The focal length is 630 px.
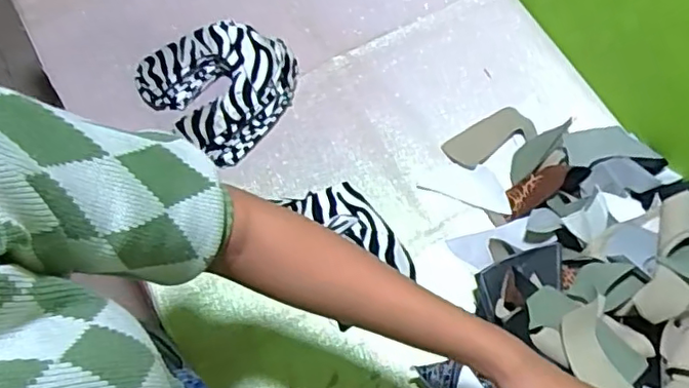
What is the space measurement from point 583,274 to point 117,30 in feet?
2.257

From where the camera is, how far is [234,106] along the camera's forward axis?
75.0 centimetres

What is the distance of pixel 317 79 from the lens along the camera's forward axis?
82.5 cm

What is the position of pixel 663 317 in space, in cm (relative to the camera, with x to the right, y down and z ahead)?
(32.4, 12.5, 63.4)

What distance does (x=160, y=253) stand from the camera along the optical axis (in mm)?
356

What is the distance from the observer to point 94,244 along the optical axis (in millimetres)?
310

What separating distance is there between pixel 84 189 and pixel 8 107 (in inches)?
1.97

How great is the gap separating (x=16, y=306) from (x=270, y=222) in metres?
0.190

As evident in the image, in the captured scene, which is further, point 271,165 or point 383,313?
point 271,165

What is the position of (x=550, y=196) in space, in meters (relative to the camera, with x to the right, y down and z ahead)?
(0.235, 0.003, 0.714)

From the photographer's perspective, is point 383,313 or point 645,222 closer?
point 383,313

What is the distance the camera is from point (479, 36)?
2.845ft

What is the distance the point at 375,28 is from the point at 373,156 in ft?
0.648

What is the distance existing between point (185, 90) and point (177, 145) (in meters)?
0.434

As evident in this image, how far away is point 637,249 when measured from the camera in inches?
27.57

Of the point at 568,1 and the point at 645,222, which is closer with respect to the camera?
the point at 645,222

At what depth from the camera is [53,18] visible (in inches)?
34.61

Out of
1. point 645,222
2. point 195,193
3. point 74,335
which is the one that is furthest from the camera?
point 645,222

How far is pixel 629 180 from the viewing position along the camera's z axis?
0.728m

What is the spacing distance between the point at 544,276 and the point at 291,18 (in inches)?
18.78

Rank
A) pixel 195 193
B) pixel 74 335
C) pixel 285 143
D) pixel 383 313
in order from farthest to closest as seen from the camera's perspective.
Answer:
pixel 285 143 > pixel 383 313 > pixel 195 193 > pixel 74 335

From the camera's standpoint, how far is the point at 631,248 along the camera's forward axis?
0.700m

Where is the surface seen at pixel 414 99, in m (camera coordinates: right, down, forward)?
(0.091, -0.123, 0.811)
